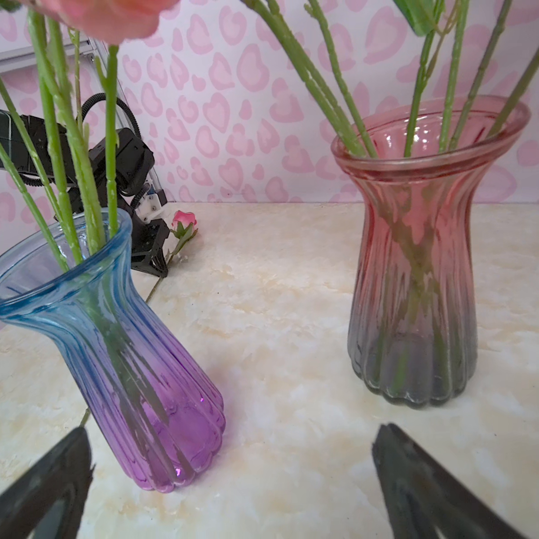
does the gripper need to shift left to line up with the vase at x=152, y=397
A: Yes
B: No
A
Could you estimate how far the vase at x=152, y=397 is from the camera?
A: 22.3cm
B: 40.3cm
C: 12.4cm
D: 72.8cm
A
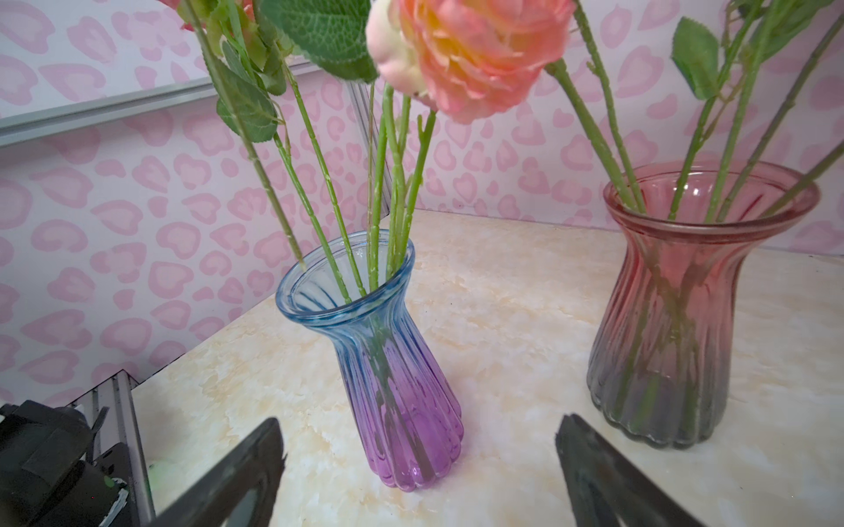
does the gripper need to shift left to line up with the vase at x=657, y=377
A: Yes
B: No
B
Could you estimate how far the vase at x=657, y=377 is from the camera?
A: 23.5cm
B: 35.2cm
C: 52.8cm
A
